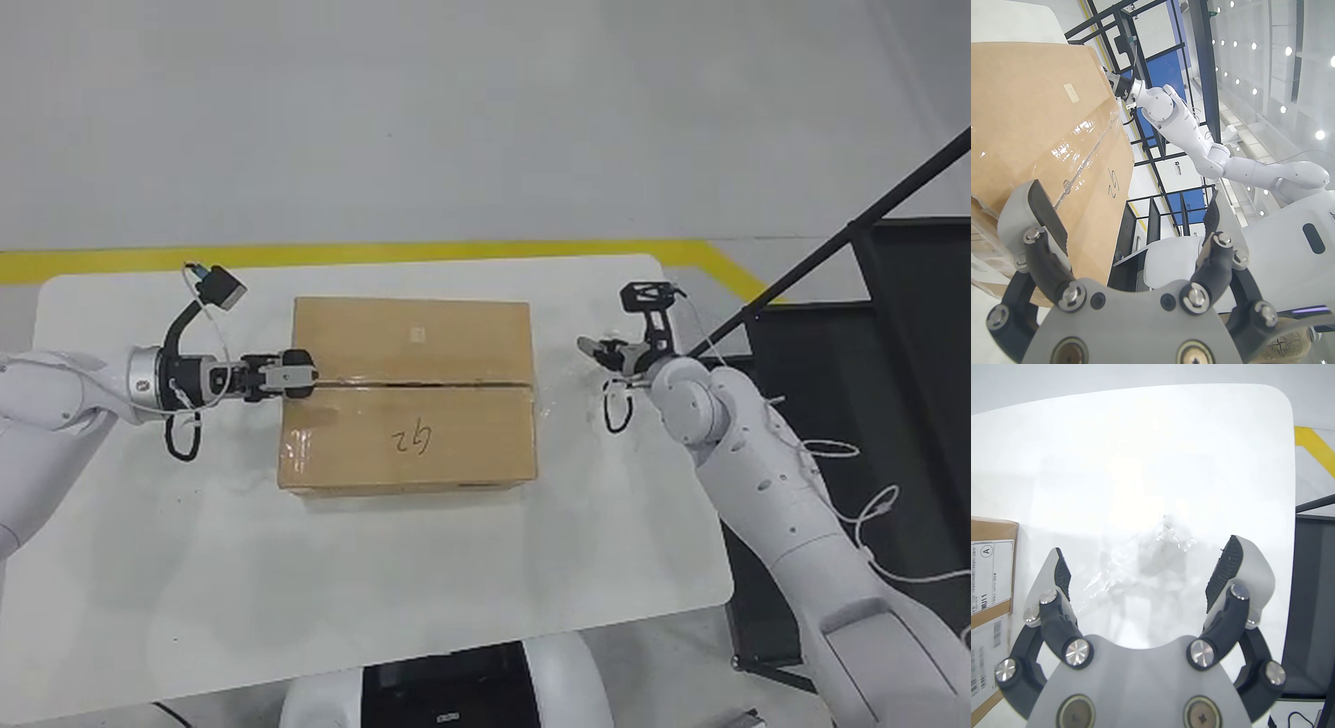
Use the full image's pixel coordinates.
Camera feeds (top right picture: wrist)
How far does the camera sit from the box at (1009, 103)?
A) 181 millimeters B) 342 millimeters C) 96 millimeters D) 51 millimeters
C)
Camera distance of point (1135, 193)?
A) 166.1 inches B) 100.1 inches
B)
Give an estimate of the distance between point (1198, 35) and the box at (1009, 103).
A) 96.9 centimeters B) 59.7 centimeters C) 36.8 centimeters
A)
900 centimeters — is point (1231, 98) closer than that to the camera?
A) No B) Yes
B)
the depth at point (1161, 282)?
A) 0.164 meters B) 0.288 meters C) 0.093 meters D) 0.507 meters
D)
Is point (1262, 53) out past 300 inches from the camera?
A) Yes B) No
B)
